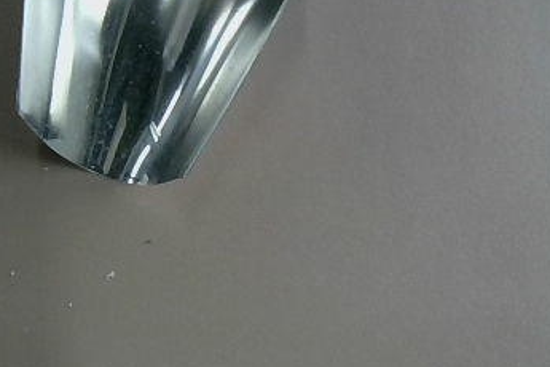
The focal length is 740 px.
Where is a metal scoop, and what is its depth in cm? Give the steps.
Pixel: (153, 19)
Edge pixels: (23, 17), (270, 34)
Size in pixels = sqrt((270 - 23)**2 + (34 - 17)**2) = 248 px
Actual size ~ 8.9 cm
Distance = focal length * actual size / size in pixels = 740 * 8.9 / 248 = 26.6 cm
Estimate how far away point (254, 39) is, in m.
0.270
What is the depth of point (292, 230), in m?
0.309
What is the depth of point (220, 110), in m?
0.277
